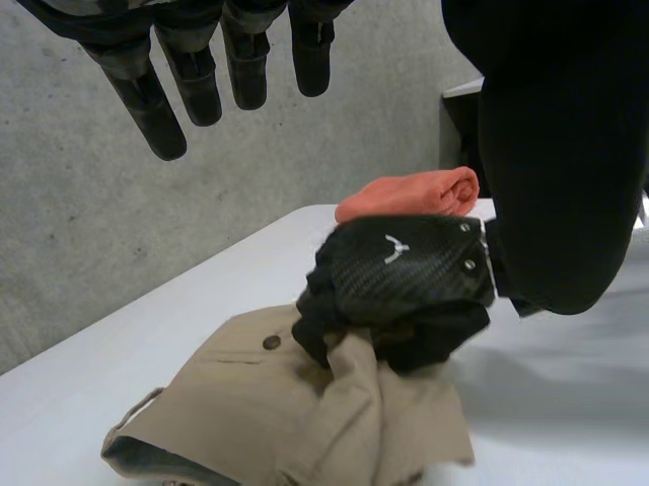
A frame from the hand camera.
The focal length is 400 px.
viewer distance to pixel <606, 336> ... 13.8 in
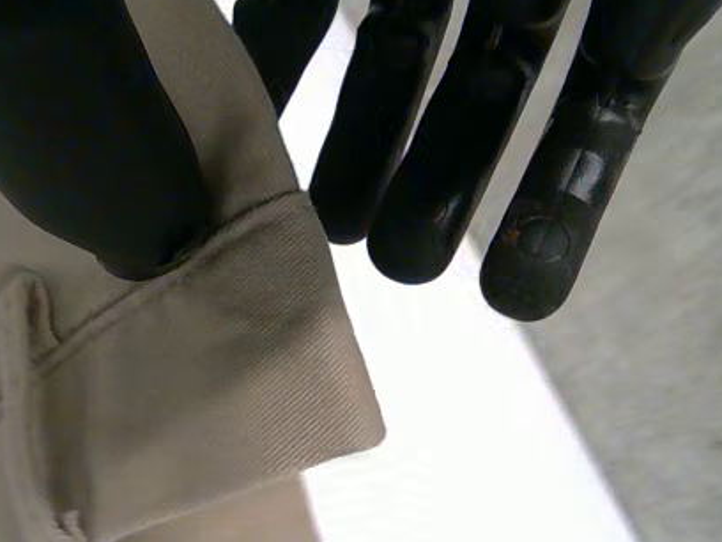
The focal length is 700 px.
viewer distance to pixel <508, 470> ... 21.0 in
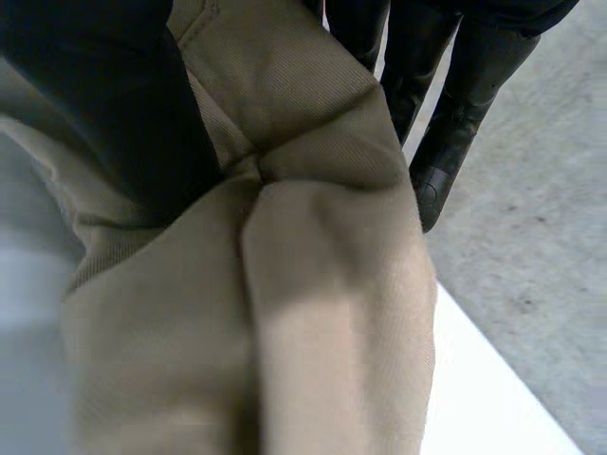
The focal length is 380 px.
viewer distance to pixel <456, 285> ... 22.5 in
